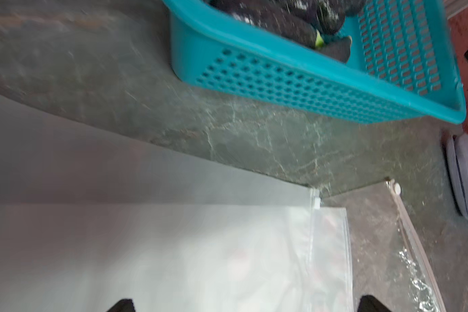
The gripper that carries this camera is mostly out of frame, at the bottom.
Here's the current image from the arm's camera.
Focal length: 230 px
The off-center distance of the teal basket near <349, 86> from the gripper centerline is 7cm right.
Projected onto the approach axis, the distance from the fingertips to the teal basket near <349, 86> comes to 11cm.
